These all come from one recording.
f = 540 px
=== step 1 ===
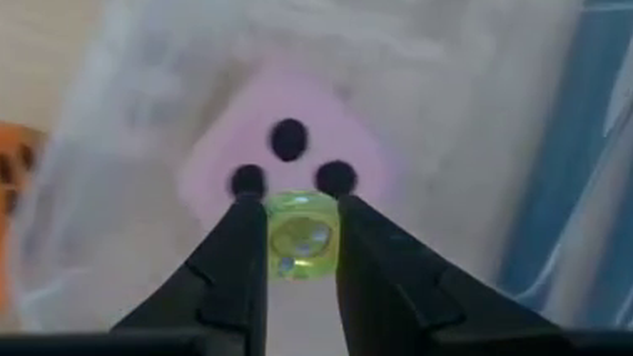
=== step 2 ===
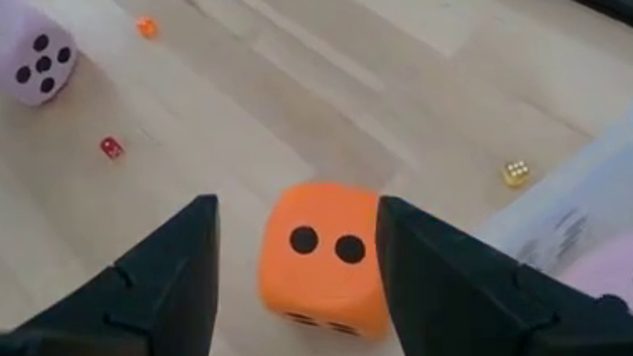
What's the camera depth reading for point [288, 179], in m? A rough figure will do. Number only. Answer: 0.43
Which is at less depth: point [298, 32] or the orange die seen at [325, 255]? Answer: orange die seen at [325, 255]
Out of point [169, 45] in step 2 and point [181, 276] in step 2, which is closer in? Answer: point [181, 276] in step 2
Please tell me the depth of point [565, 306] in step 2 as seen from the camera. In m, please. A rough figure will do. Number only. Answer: 0.07
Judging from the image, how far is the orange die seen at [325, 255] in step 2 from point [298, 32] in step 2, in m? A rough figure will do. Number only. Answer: 0.24
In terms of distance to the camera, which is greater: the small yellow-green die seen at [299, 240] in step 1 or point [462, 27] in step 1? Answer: point [462, 27] in step 1
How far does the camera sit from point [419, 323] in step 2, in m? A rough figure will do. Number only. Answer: 0.09
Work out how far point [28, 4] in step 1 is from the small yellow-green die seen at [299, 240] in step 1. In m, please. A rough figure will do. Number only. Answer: 0.25
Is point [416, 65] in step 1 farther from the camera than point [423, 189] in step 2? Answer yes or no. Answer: No.
